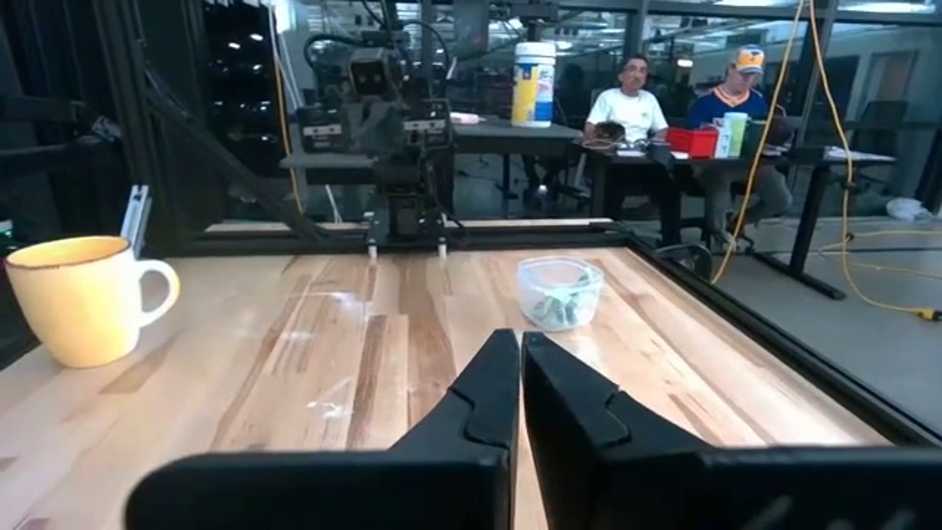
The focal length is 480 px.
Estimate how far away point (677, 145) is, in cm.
252.5
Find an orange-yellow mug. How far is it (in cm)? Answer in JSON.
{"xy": [74, 274], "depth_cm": 39.7}
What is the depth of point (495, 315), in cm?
55.6
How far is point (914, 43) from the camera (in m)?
3.465
